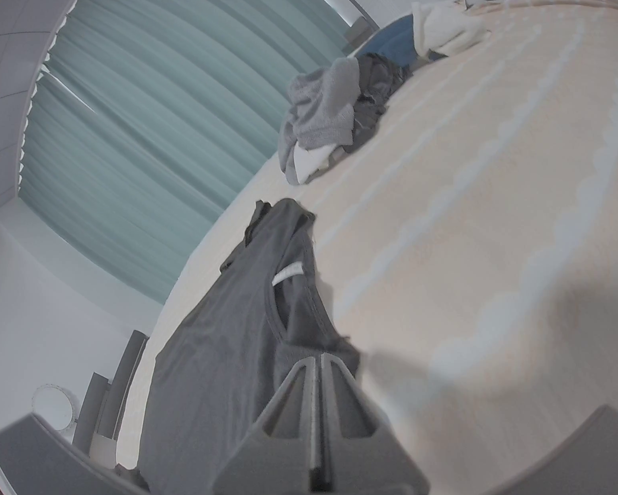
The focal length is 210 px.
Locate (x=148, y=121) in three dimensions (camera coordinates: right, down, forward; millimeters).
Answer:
(-1194, -936, 1155)

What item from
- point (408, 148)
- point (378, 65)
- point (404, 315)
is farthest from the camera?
point (378, 65)

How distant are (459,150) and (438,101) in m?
0.123

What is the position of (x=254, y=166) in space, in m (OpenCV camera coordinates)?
(-0.412, -0.609, 1.481)

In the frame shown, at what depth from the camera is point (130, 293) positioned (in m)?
1.975

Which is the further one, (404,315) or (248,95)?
(248,95)

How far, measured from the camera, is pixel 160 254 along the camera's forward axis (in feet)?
5.993

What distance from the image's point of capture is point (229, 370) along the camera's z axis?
0.171 m

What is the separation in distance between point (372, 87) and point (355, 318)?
39.5cm

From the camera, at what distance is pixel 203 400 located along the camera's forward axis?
176 millimetres

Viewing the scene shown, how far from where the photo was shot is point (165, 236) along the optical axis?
5.649 feet

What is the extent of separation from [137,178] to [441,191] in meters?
2.040

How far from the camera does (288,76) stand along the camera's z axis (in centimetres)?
115.8

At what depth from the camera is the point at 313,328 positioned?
123mm

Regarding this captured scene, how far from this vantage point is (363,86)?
0.999ft

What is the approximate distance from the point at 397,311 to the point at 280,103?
1562mm

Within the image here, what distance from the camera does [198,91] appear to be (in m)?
1.114

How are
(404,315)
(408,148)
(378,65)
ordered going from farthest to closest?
(378,65) → (408,148) → (404,315)

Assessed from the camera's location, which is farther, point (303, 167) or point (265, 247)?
point (303, 167)

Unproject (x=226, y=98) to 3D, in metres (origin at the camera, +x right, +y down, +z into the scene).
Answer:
(-0.570, -1.022, 1.182)

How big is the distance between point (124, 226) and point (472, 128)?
95.28 inches

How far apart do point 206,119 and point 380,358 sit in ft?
5.505
